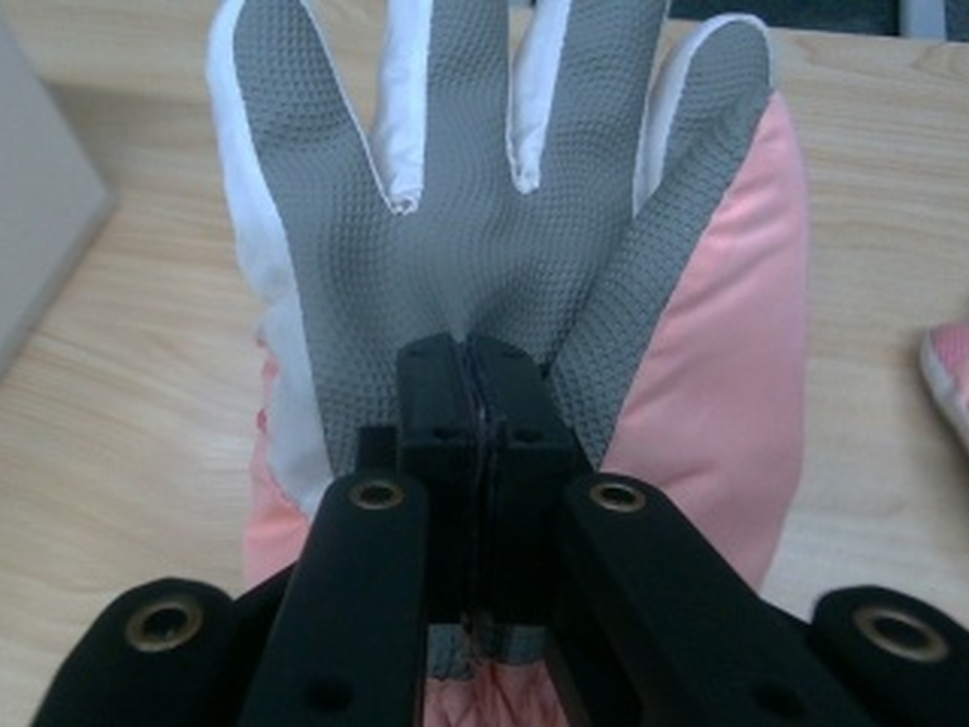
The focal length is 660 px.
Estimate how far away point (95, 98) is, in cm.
35.6
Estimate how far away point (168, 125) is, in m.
0.339
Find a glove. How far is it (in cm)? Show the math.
Pixel: (561, 213)
Edge pixels: (258, 292), (803, 292)
Size in the image = 803 − 258 = 545 px
Physical size ≈ 10.5 cm
Depth = focal length × physical size ÷ size in the image = 660 × 10.5 ÷ 545 = 12.7 cm
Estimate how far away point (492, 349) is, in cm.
10.4
